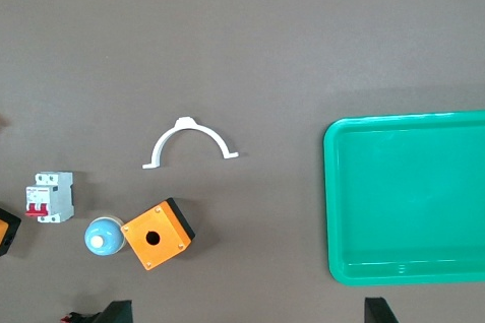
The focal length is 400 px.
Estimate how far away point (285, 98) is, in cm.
61.5
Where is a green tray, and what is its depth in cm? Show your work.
Position in the image: (438, 196)
Opposite edges: (434, 114), (441, 281)
Apparent span = √((441 − 434)² + (281 − 114)²) = 167 px
Actual span ≈ 26.0 cm
Distance from the camera = focal length × actual span ÷ apparent span = 400 × 26.0 ÷ 167 = 62.3 cm
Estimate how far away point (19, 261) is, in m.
0.667
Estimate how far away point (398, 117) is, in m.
0.585
